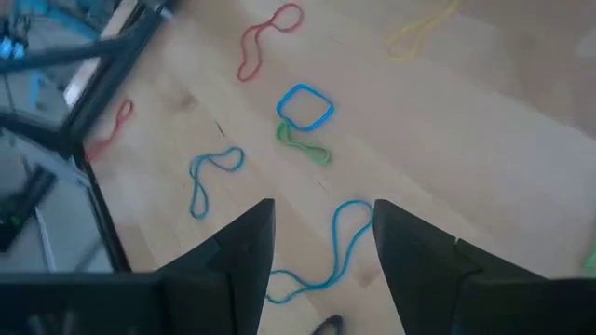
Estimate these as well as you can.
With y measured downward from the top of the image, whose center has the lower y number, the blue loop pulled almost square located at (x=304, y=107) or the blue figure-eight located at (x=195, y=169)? the blue loop pulled almost square
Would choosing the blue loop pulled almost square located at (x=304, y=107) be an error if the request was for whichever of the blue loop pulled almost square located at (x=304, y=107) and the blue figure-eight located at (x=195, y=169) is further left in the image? yes
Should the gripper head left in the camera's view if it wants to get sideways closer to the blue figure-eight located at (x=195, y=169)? yes
